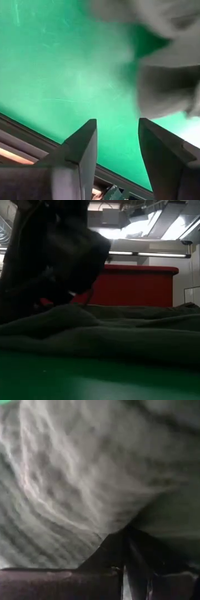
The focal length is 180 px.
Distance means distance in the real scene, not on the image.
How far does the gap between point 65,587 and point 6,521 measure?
108 millimetres

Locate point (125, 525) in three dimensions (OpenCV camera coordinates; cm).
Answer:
(1.3, 1.3, 9.4)

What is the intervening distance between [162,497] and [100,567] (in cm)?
4.5

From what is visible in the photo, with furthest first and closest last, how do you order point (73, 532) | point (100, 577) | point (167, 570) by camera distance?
point (73, 532), point (167, 570), point (100, 577)

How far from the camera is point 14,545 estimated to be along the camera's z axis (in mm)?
128

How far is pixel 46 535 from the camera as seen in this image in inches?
4.64

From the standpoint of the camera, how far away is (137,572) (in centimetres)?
7.4

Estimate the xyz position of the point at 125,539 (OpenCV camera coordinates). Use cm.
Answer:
(1.2, 1.9, 8.7)

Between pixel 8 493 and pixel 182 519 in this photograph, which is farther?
pixel 8 493

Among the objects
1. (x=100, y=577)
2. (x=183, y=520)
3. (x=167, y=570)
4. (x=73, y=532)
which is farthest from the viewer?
(x=73, y=532)

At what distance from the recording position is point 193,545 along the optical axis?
85 millimetres

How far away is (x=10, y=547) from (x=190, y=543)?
117 mm

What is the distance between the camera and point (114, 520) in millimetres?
91

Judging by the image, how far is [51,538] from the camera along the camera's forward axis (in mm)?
117

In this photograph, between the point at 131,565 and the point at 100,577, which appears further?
the point at 131,565

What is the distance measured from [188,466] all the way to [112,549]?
45mm

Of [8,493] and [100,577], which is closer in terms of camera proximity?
[100,577]

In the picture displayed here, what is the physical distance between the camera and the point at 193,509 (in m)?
0.078

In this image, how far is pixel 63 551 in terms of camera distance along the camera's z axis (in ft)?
0.385

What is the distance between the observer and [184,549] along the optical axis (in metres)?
0.087

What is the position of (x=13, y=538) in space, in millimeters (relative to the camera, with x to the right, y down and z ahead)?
(-61, 27, 127)
